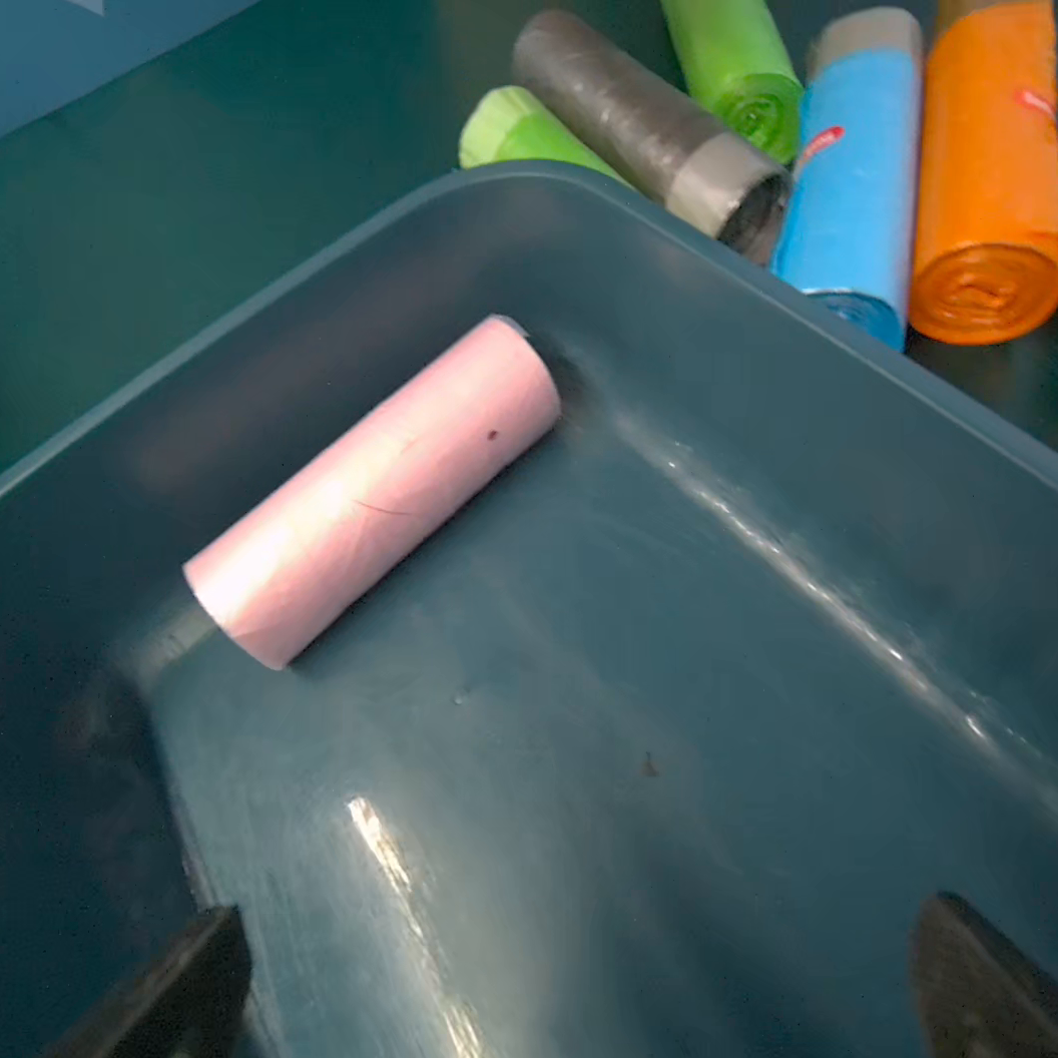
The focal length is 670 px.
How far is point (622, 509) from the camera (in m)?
0.230
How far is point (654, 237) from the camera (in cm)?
19.0
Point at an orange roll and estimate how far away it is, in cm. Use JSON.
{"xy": [988, 260], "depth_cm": 21.9}
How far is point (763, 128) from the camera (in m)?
0.287
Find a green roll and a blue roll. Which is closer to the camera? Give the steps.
Green roll: pixel (727, 43), depth: about 28.1 cm
Blue roll: pixel (842, 256), depth: about 22.1 cm
Depths: 22.1 < 28.1
Answer: blue roll
